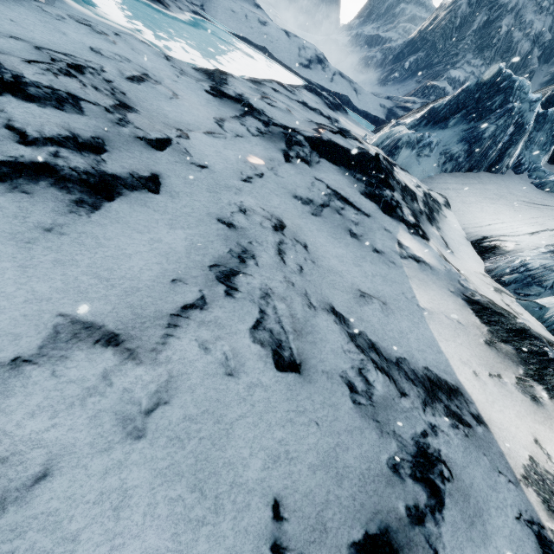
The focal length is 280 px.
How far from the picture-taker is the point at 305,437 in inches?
124

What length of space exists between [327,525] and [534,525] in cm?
275

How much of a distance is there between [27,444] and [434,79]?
208ft

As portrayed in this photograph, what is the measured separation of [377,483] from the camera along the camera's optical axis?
10.0 ft

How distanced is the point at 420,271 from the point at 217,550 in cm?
761

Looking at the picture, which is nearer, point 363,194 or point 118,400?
point 118,400

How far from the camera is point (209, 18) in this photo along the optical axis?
28.5 metres

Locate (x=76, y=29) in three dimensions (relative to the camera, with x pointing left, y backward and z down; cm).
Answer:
(596, -824, -735)

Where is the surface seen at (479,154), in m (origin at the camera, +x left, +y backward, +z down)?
(-13.18, -17.98, -7.95)

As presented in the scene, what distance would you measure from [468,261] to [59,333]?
1336 cm

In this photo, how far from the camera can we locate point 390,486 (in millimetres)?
3064

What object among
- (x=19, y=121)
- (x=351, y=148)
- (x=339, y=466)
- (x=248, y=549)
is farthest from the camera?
(x=351, y=148)

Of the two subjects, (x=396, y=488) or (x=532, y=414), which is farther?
(x=532, y=414)

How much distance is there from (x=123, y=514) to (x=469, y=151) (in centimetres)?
2311

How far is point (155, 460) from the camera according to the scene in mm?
2479

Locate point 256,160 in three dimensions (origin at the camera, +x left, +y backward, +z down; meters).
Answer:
(0.58, -7.95, -3.34)

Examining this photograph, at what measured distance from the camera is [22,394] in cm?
237

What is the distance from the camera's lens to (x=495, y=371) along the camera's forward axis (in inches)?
229

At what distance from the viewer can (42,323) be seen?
9.36 feet

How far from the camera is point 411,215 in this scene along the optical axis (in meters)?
10.3

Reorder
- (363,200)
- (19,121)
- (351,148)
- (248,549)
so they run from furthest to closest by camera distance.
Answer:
1. (351,148)
2. (363,200)
3. (19,121)
4. (248,549)

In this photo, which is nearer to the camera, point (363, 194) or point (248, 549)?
point (248, 549)

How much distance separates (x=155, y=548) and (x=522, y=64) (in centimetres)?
7315
